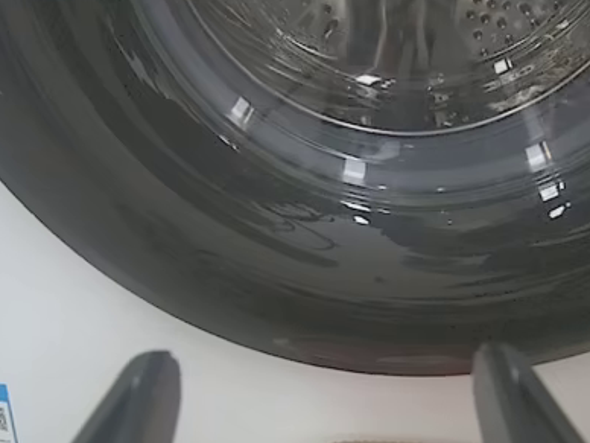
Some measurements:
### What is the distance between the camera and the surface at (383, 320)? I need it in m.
0.428

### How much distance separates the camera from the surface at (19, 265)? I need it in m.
0.458

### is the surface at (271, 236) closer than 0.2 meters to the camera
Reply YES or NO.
NO

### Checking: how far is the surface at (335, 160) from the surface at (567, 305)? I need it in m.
0.157

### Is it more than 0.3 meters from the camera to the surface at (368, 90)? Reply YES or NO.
YES

